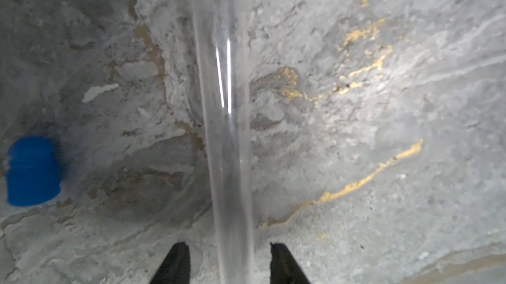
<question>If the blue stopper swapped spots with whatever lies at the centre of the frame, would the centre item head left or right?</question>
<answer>left</answer>
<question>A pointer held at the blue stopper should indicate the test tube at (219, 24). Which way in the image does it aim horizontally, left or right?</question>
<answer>right</answer>
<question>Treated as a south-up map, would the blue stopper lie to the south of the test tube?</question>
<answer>no</answer>
